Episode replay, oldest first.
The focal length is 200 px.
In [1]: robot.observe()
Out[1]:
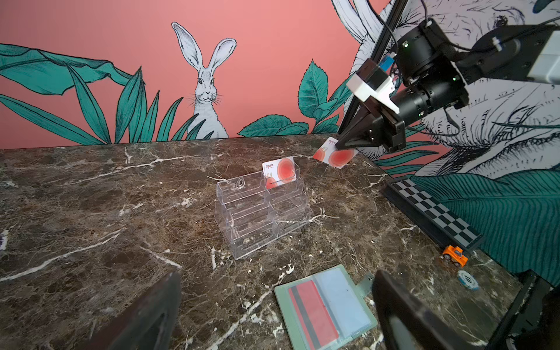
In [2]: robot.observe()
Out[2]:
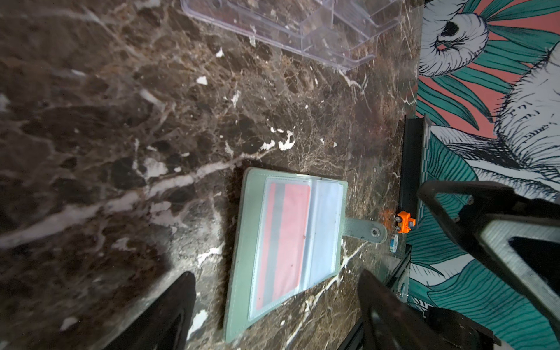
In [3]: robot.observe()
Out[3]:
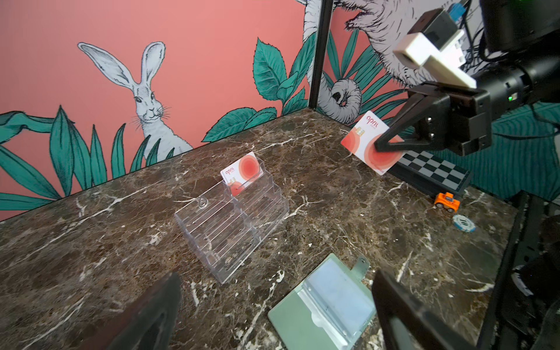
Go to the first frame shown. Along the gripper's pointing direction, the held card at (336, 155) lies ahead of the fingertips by 30.4 cm.
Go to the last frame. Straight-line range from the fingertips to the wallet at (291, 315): 26.2 cm.
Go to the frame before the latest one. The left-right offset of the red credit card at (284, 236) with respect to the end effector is 1.0 cm right.
